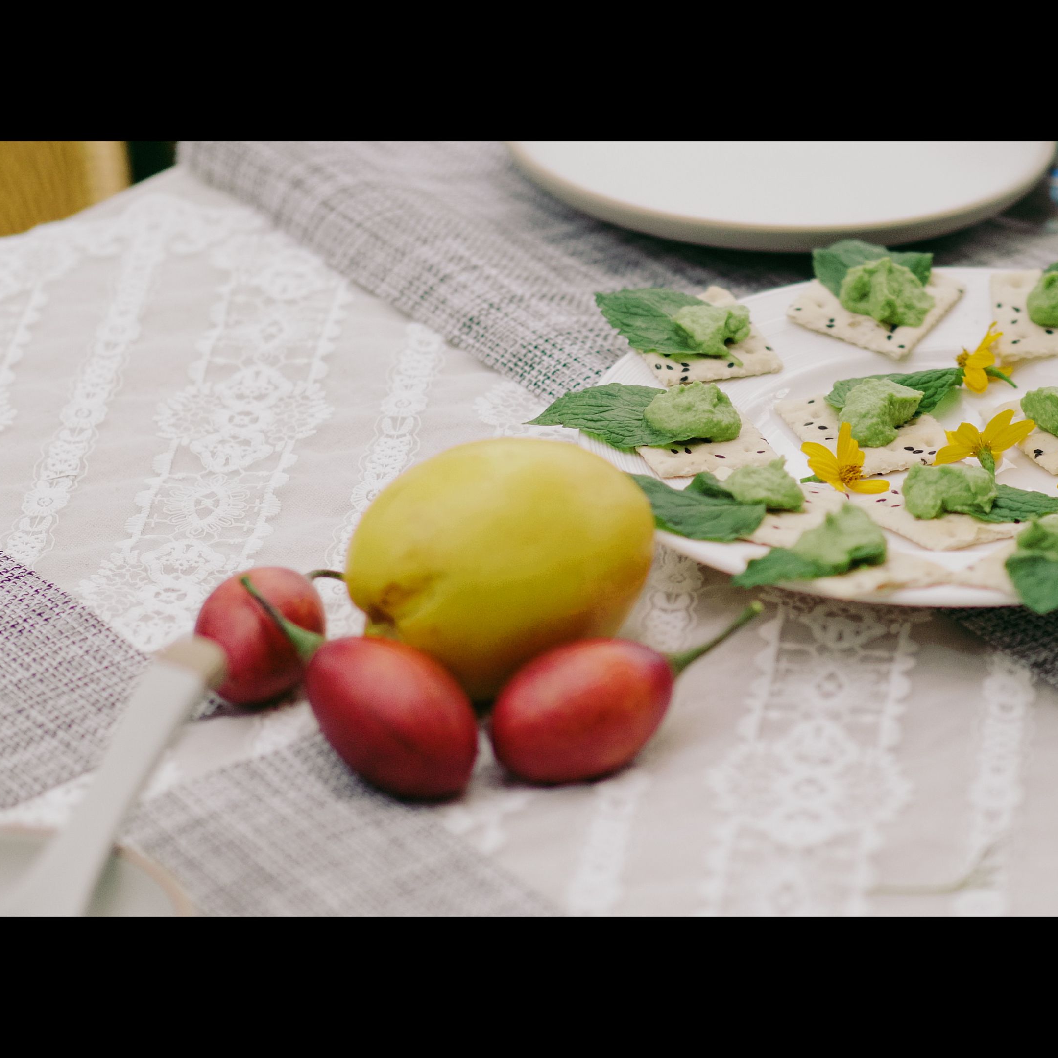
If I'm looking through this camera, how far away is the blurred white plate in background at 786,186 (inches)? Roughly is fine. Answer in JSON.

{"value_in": 32}

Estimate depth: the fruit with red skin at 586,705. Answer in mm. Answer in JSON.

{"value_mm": 488}

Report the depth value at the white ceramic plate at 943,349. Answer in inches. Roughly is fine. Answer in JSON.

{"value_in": 27}

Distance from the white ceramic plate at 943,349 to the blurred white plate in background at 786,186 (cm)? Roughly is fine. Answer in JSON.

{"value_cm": 17}

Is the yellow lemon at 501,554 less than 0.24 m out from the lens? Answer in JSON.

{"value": false}

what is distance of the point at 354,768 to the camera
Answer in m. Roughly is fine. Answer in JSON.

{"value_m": 0.50}

